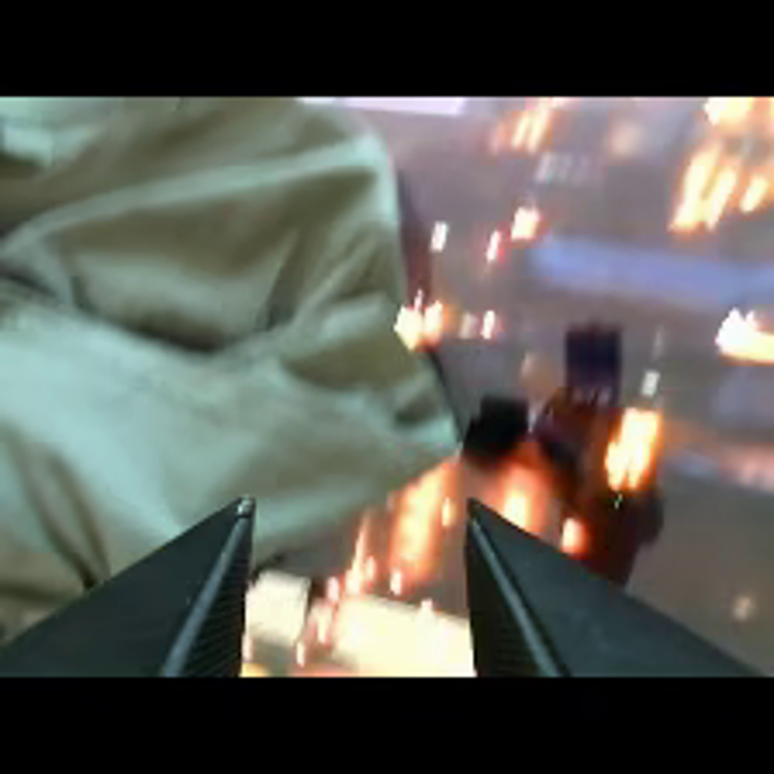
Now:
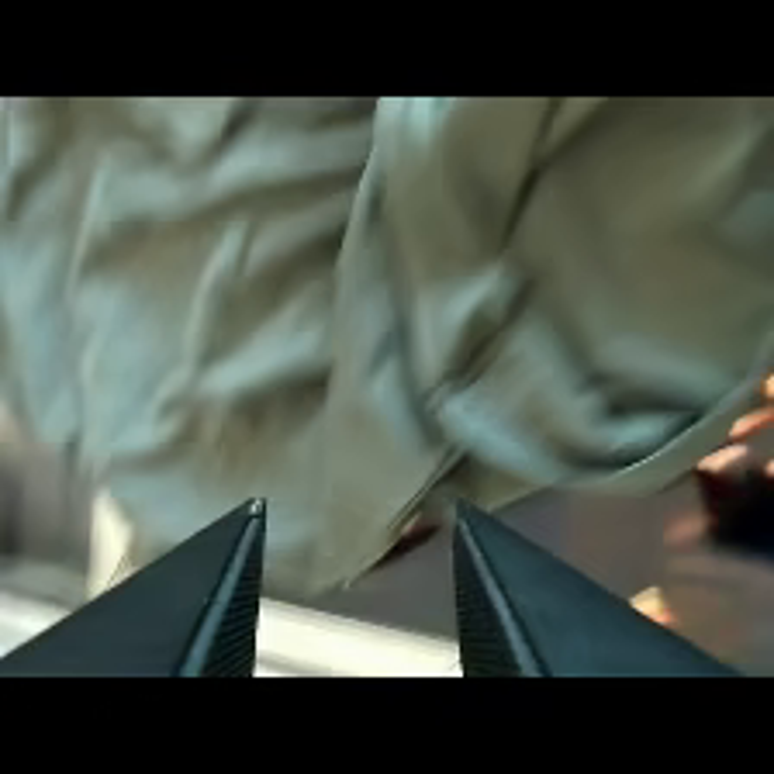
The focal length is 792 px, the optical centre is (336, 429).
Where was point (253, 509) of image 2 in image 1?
on the gripper
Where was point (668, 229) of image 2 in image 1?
[478, 407]
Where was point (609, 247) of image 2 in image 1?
[418, 410]
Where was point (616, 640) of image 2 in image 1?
on the gripper
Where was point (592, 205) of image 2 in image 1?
[405, 360]
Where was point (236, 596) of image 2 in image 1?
on the gripper
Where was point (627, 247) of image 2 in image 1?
[435, 415]
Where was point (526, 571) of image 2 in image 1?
on the gripper
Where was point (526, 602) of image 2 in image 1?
on the gripper
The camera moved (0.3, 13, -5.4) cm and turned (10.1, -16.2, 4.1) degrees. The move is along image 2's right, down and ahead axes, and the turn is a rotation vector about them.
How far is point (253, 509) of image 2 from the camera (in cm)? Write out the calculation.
Same point in image 1: it moves with the camera, so can't triangulate
Estimated depth ≈ 15.9 cm
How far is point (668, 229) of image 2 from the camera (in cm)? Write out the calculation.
Same point in image 1: (478, 407)
Lens distortion: small
Corrected for the turn = (478, 407) rotated by (-10.1, 16.2, -4.1) degrees = (735, 533)
Shift in y = 533 - 229 = 304 px
Pixels from centre = 533 - 429 = 104 px
Depth = (focal length · move down - pixels from centre · move ahead) / shift = (792 · 13 - 104 · (-5.4)) / 304 = (10296 - (-561.6)) / 304 = 10857.6 / 304 = 35.7 cm
